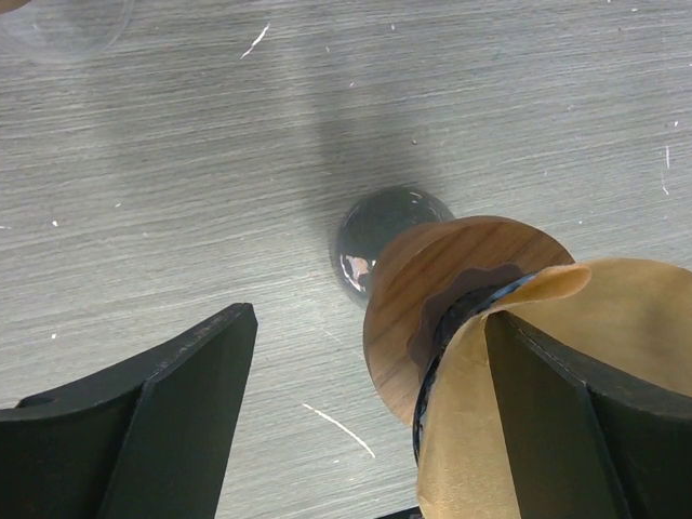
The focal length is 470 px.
| Distance (the surface at (x=58, y=393), the surface at (x=327, y=129)) (centimeters) | 24.2 |
| the surface at (x=327, y=129) range from camera (centimeters) | 29.6 |
| nearer the camera, the surface at (x=566, y=356) or the surface at (x=490, y=56) | surface at (x=566, y=356) |
| viewer distance to the surface at (x=58, y=393) (centimeters) | 8.1 |
| the surface at (x=431, y=452) depth from viewpoint (centimeters) | 16.0 |
| camera depth of the surface at (x=650, y=149) (centimeters) | 34.0 |
| measured depth of the surface at (x=31, y=136) (centimeters) | 27.1 |
| the surface at (x=31, y=136) distance from the surface at (x=566, y=356) (centimeters) | 29.6 |
